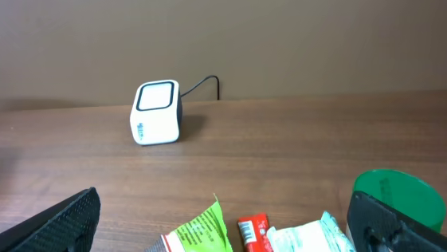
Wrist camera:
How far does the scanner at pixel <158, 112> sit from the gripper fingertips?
16.0 inches.
